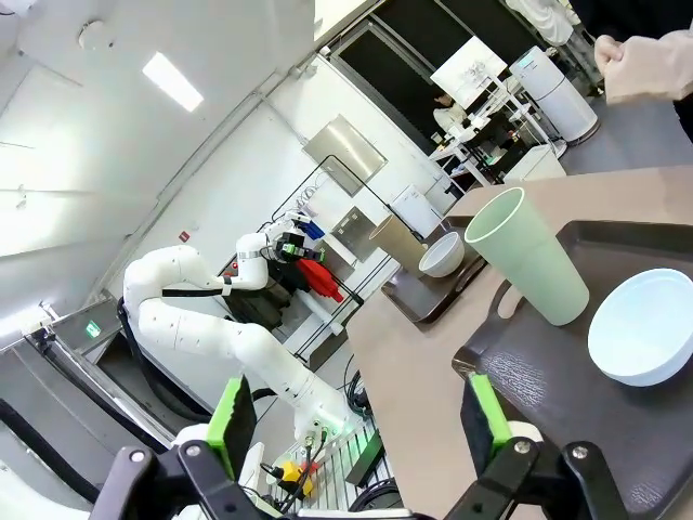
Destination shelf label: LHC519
<question>Pixel (579, 103) is how far from the camera?</question>
<answer>2.62 metres</answer>
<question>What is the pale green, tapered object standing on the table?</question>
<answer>A cup</answer>
<question>So how far is pixel (579, 103) from the green cup at (531, 255)?</question>
<answer>3.09 metres</answer>
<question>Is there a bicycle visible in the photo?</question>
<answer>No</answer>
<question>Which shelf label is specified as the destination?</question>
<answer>LHC519</answer>
<question>Please report the distance between the lens and pixel (31, 313).</question>
<answer>3.10 metres</answer>
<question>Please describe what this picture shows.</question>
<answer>The picture shows a tilted view of an indoor workspace in which a gripper with green-tipped fingers faces a table holding dark trays, cups and bowls, with a white robotic arm nearby.</answer>
<question>For my depth test, please say which of pixel (522, 129) and the green cup at (531, 255) is the farther object.</question>
<answer>pixel (522, 129)</answer>
